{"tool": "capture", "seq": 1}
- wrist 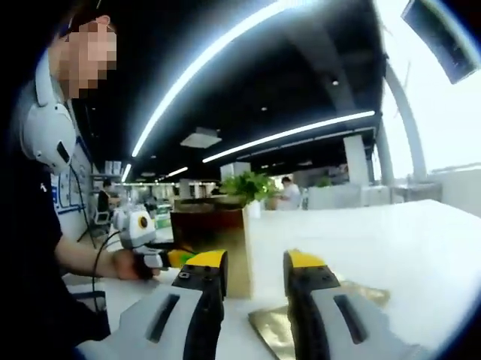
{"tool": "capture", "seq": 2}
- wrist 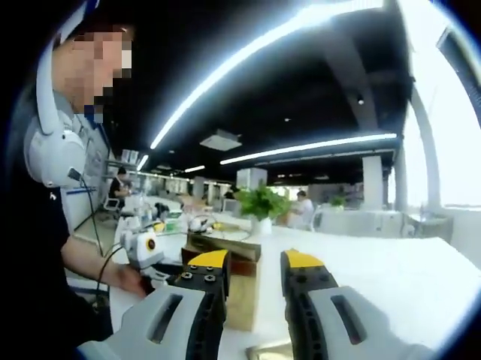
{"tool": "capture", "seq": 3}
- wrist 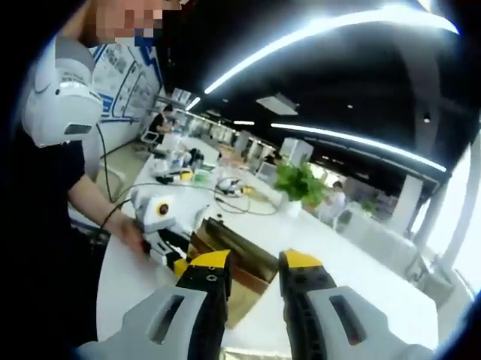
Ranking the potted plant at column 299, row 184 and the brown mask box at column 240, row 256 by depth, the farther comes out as the potted plant.
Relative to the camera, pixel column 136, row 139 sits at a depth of 4.23 m.
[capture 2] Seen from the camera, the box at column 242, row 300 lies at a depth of 0.19 m.
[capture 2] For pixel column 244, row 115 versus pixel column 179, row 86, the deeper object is pixel column 244, row 115.
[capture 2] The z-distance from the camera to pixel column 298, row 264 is 0.09 m.
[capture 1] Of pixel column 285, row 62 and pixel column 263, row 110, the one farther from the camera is pixel column 263, row 110.
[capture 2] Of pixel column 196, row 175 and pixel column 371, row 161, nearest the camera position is pixel column 371, row 161.
